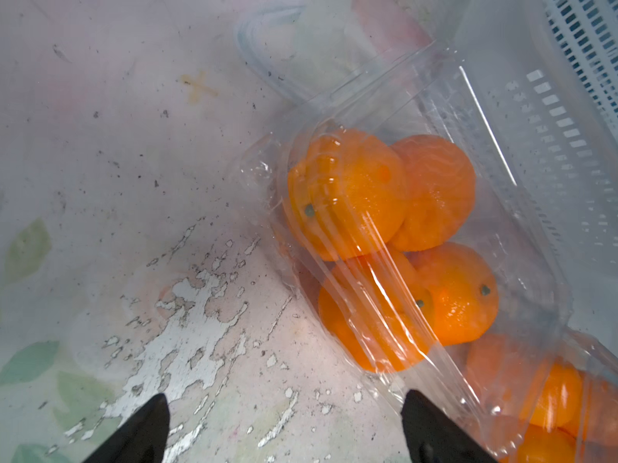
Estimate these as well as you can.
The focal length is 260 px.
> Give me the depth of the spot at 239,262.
It's roughly 6.8 inches from the lens.
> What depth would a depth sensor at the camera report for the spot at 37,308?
Roughly 4.7 inches from the viewpoint.
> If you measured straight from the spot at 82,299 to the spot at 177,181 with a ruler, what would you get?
Roughly 3.2 inches.
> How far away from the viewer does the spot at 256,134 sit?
Its depth is about 7.5 inches.
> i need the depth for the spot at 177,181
Close to 6.3 inches.
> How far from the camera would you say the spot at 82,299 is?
5.1 inches.
